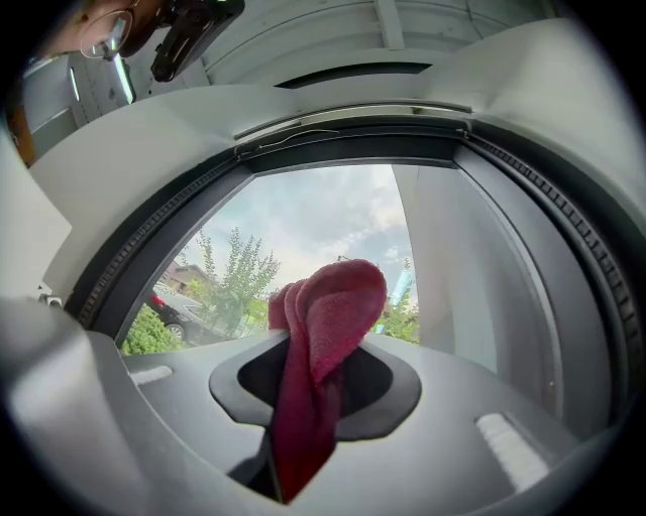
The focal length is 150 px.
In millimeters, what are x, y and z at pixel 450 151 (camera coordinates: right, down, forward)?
(325, -264, 274)

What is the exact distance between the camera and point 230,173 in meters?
0.400

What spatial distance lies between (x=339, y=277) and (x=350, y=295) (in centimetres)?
1.3

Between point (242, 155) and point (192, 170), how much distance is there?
0.164 m

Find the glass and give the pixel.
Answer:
[304,227]

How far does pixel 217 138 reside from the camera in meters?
0.357

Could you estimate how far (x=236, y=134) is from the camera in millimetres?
410

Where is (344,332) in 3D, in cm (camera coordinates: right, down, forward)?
(1.1, 3.7, 6.9)

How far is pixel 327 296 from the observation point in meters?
0.086

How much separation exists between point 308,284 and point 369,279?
0.039 meters

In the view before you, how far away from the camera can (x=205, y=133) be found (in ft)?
1.028

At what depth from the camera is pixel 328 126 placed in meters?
0.312

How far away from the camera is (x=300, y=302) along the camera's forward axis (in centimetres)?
9.5

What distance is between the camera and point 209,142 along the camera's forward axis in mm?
337

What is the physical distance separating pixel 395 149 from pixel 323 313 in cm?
42.9

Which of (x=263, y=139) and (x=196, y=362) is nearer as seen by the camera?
(x=196, y=362)

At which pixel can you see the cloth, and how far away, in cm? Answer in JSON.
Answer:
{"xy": [325, 323], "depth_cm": 7.6}
